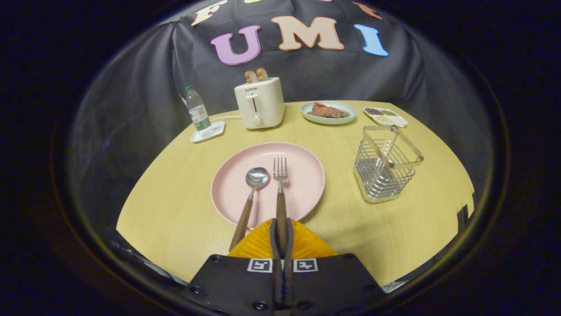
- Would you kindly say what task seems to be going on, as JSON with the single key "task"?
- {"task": "picking up or placing a fork"}
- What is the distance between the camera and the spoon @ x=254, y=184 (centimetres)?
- approximately 25.6cm
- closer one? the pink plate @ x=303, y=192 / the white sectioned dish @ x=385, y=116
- the pink plate
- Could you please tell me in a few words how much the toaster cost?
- I can't tell from the photo.
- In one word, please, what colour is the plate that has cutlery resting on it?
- Pink
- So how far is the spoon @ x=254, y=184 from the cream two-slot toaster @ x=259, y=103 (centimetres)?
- approximately 26.8cm
